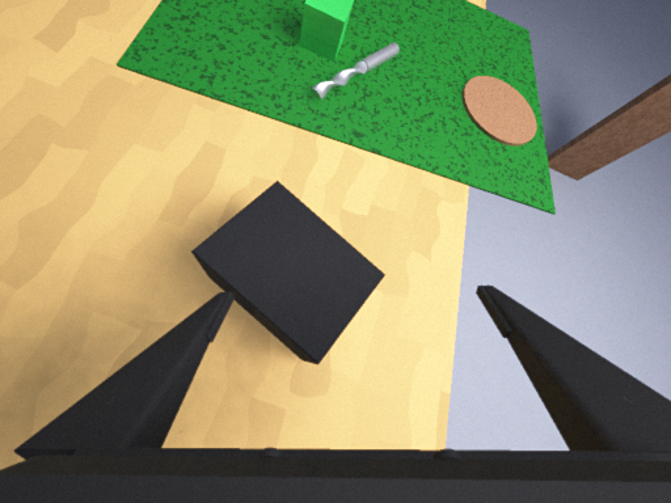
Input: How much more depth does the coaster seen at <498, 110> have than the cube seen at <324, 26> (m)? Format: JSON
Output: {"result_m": 0.064}
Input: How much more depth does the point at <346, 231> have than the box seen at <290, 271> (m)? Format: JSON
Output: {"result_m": 0.079}
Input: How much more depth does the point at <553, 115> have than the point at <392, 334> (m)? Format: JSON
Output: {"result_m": 1.357}
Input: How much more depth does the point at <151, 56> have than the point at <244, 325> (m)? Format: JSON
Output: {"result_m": 0.045}
